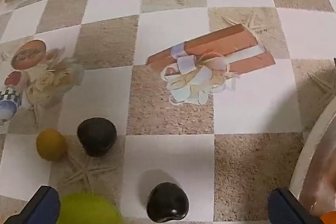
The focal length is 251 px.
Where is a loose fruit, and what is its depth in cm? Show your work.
Pixel: (167, 201)
Opposite edges: (146, 205), (188, 198)
Span in pixels = sqrt((188 - 146)**2 + (205 - 198)**2) = 43 px
True span ~ 2.7 cm
Distance = focal length * true span / span in pixels = 251 * 2.7 / 43 = 15.8 cm
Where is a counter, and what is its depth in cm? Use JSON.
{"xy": [170, 7], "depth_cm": 22.8}
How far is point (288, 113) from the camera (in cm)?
16.9
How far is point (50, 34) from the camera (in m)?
0.254
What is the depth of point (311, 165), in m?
0.127
